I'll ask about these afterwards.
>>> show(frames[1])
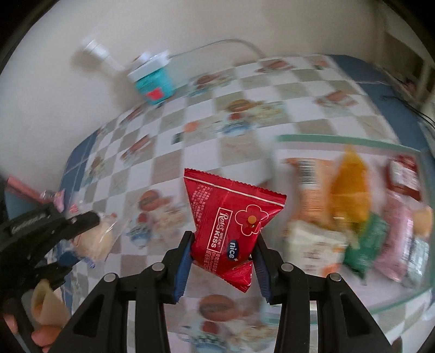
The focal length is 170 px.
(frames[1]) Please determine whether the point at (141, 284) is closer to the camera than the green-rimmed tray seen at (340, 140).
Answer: Yes.
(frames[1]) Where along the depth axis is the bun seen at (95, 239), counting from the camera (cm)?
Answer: Roughly 13.3 centimeters from the viewpoint.
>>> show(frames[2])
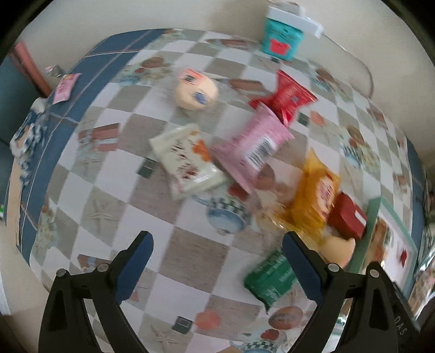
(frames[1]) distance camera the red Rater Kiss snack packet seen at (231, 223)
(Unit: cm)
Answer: 10.0 centimeters, roughly.
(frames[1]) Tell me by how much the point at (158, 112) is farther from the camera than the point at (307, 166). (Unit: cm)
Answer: Roughly 20.5 centimeters farther from the camera.
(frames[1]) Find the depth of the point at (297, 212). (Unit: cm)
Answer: About 16.5 centimeters from the camera.
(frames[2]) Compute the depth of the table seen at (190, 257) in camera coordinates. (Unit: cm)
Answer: It's 17.2 centimeters away.
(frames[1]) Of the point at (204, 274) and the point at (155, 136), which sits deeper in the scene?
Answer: It's the point at (155, 136).
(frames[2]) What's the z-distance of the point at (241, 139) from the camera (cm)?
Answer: Depth: 17.1 centimeters.
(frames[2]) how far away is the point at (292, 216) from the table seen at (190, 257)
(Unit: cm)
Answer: Estimated: 12.0 centimeters.
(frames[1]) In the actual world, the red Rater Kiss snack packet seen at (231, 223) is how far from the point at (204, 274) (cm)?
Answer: Approximately 13.4 centimeters.
